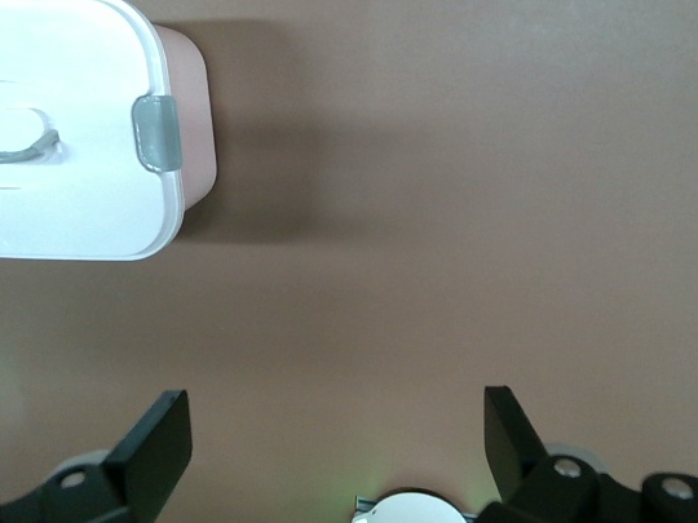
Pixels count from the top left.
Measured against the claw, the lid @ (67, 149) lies left.
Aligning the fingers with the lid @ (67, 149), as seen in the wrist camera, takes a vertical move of 3.4 inches up.
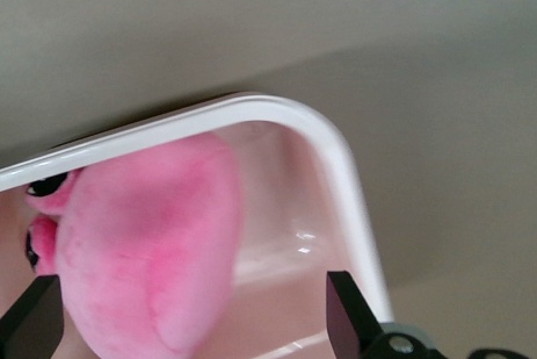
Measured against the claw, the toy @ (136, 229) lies left.
